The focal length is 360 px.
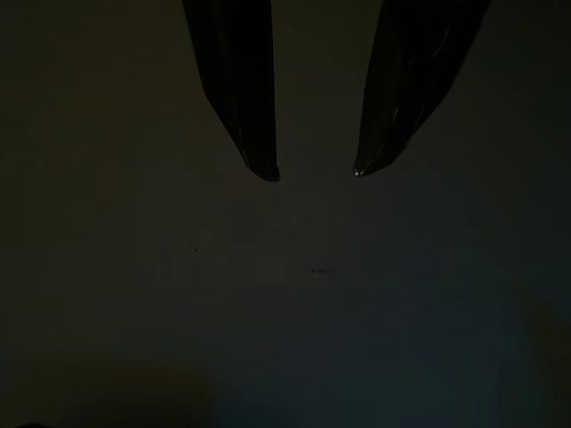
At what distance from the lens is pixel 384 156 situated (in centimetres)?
9.1

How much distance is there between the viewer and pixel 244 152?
0.091m

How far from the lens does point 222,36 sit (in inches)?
2.54

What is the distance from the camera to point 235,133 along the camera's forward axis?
0.277ft

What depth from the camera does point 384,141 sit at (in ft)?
0.284
